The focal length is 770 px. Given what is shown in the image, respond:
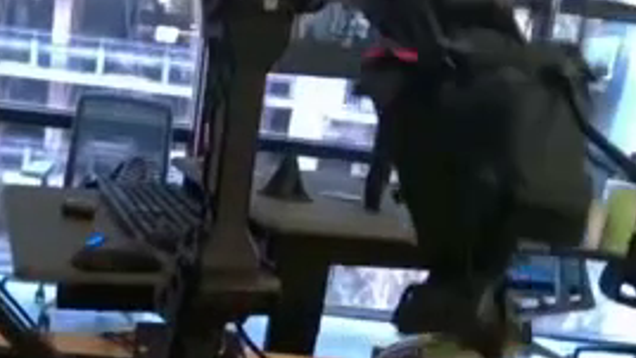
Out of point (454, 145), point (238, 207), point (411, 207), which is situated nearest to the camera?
point (454, 145)

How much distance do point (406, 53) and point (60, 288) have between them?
2.044 feet

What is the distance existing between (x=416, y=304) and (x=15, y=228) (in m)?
0.80

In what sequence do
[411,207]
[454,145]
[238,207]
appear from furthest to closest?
[238,207], [411,207], [454,145]

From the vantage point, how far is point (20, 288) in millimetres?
921

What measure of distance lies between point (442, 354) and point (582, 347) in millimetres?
3403

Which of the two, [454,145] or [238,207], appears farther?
[238,207]

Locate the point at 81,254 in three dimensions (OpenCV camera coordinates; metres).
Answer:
(-0.303, 0.096, 0.954)

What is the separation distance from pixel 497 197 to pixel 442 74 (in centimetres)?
7.7

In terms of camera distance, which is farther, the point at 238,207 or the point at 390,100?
the point at 238,207

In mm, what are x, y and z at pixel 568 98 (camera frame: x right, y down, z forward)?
(131, -41, 444)

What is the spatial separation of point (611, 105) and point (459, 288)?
11.894 ft

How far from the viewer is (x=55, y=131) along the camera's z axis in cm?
348.2

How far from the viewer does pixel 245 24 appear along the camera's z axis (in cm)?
66.9

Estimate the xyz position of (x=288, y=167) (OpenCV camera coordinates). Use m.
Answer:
(-0.051, -0.017, 1.246)

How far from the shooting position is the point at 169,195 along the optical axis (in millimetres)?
1273

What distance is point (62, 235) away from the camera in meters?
1.10

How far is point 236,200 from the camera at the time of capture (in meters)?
0.70

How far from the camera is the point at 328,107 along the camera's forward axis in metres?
3.49

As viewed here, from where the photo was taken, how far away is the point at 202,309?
0.72 metres

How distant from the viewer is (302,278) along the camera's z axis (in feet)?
3.53

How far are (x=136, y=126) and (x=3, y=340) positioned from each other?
8.674 feet
